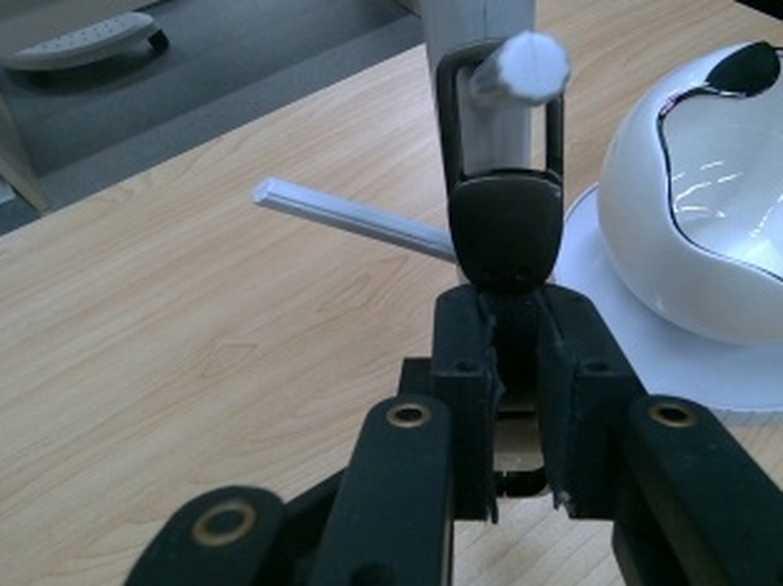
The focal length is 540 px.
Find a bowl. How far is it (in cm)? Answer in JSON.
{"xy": [764, 188], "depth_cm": 28.0}
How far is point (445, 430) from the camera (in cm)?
7.0
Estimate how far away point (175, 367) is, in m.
0.290
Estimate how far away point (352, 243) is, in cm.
33.3
